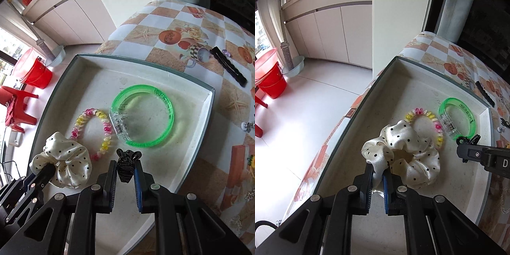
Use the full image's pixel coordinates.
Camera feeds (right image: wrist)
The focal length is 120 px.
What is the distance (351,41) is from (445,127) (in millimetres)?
923

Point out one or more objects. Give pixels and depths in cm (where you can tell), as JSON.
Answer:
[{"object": "bracelet", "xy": [427, 121]}, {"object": "white tray", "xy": [417, 65], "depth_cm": 18.5}, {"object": "cream polka-dot scrunchie", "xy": [405, 155], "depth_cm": 12.0}, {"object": "bangle", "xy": [458, 117]}]

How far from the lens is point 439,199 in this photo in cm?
6.1

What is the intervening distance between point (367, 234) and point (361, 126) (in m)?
0.144

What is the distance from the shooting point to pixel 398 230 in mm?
108

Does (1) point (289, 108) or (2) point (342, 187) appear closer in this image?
(2) point (342, 187)

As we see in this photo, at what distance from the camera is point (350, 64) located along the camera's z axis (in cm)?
104.1

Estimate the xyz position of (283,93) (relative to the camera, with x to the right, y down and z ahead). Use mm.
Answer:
(-1007, -367, 900)

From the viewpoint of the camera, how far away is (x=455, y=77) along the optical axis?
23.9 cm

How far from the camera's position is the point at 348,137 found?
0.434 feet

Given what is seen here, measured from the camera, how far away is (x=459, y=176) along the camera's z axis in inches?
5.55

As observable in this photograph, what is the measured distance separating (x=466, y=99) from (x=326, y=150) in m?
0.258

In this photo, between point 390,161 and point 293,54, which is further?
point 293,54

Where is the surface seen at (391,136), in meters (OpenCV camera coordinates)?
(0.009, 0.009, 0.118)

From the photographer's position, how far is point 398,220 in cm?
11.4

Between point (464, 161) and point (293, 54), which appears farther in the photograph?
point (293, 54)

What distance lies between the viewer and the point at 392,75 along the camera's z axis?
20.5cm

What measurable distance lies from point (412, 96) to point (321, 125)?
30.24 inches
